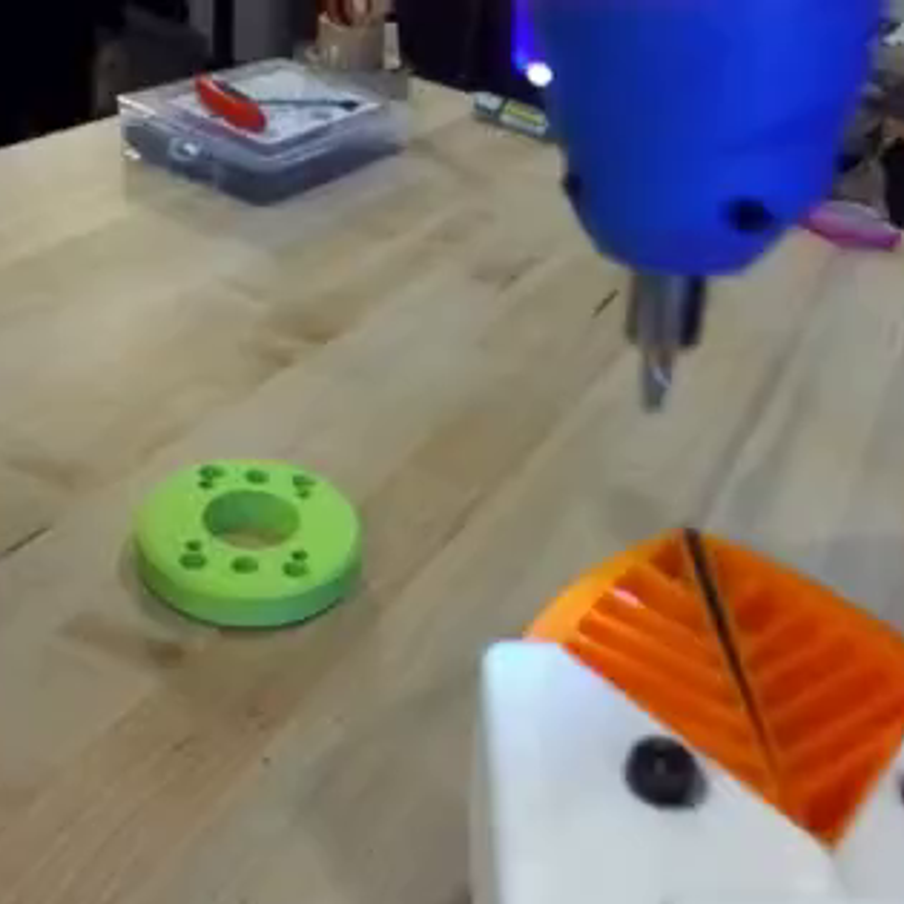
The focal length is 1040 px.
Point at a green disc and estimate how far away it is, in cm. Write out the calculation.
Position in the image: (248, 526)
Endpoints: (133, 543), (360, 543)
Size in the image = 360 - 133 = 227 px
True size ≈ 8.6 cm
Distance = focal length * true size / size in the image = 1040 * 8.6 / 227 = 39.4 cm
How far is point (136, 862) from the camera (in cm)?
30.8
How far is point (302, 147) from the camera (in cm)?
72.4
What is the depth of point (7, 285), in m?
0.572
